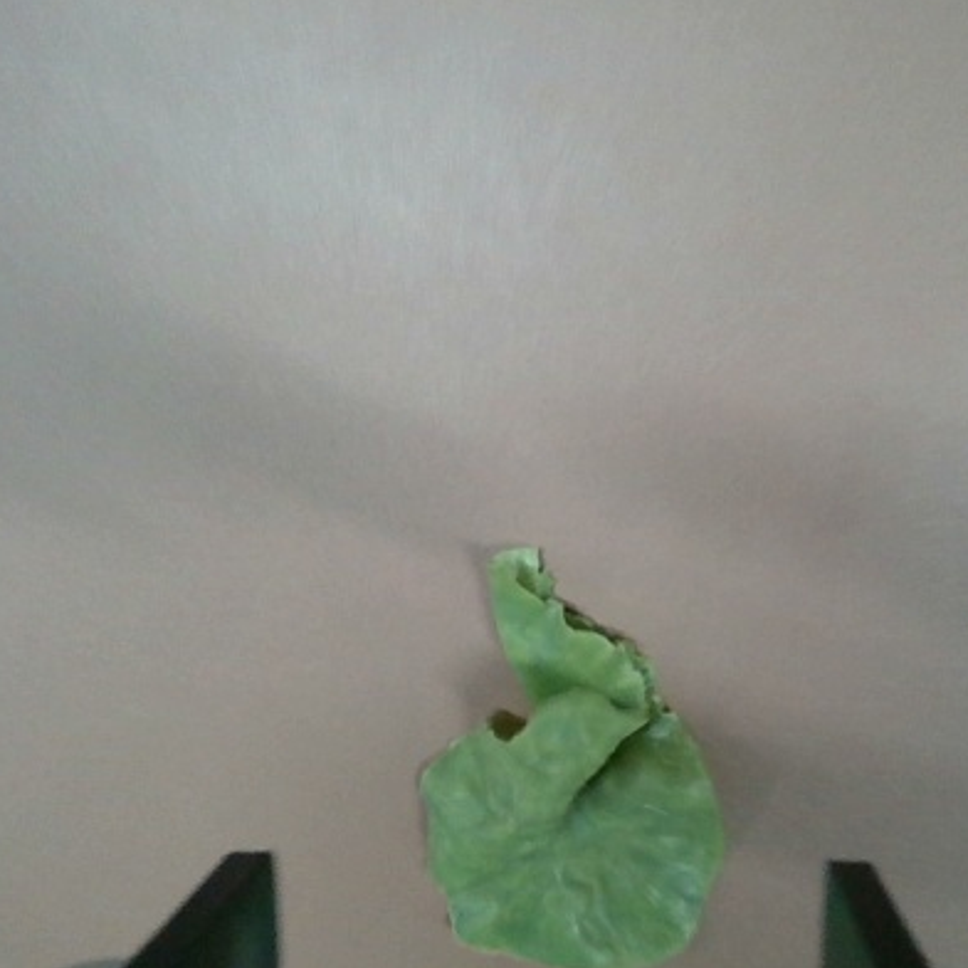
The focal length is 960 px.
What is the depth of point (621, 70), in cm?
26.9
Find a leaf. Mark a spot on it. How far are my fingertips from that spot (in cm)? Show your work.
Where the fingertips would meet: at (552, 910), depth ≈ 16.4 cm
Leaf: at (569, 811), depth ≈ 31.2 cm
Ahead = object depth − fingertip depth = 31.2 − 16.4 = 14.8 cm
Right of the fingertips ≈ -0.4 cm
Down from the fingertips ≈ 2.3 cm
Distance = √(ahead² + right² + down²) = √(14.8² + (-0.4)² + 2.3²) = 15.0 cm
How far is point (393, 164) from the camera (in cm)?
27.8
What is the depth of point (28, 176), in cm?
28.4
